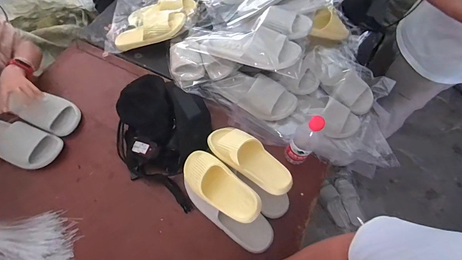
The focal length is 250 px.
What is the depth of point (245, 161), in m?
0.608
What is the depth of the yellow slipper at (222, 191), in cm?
61.0
